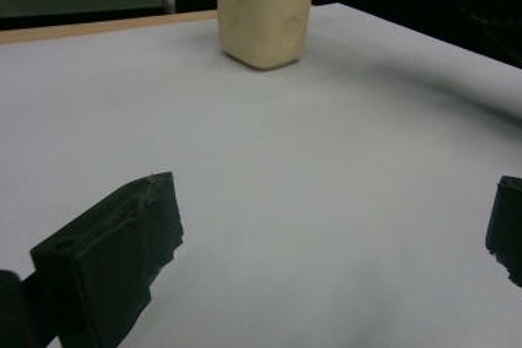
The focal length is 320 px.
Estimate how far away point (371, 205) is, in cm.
22.2
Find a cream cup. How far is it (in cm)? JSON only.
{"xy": [263, 32], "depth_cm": 32.3}
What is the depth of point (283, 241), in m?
0.19
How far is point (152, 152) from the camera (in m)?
0.23
